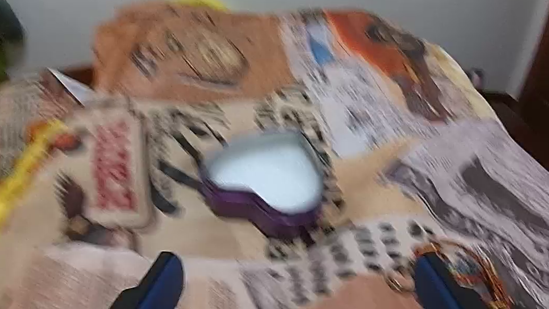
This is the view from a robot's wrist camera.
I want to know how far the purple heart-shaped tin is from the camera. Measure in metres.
0.258m
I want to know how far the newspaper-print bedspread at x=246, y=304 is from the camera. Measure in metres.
0.196m
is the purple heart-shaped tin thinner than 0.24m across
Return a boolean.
true
